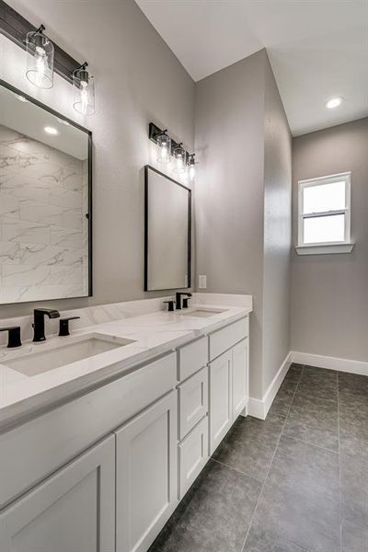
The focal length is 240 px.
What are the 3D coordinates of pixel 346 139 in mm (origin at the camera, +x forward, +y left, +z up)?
(2887, -1934, 1627)

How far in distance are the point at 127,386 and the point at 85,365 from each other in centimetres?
17

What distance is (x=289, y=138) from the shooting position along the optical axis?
3035mm

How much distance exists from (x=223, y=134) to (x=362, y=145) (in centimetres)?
185

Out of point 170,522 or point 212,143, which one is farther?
point 212,143

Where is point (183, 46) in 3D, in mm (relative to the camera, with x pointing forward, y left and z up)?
(1968, 4, 1863)

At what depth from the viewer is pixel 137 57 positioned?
165 centimetres

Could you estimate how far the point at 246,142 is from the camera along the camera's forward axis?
202cm

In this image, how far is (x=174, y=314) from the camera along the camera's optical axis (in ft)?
5.82

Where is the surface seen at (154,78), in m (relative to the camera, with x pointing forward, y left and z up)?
(1.80, 0.22, 1.47)

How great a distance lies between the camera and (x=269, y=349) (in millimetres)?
2158

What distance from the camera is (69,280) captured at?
47.2 inches

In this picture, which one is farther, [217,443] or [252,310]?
[252,310]

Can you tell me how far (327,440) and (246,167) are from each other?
6.98 feet

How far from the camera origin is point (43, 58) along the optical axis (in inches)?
40.9

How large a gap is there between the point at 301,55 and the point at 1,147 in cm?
245

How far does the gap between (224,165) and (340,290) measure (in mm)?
2083

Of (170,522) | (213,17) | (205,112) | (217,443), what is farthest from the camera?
(205,112)

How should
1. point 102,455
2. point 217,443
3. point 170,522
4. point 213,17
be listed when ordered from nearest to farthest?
point 102,455 < point 170,522 < point 217,443 < point 213,17

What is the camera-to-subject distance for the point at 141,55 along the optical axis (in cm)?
168

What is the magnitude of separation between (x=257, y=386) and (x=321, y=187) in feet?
8.53

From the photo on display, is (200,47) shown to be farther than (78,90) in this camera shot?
Yes

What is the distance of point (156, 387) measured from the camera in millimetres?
951
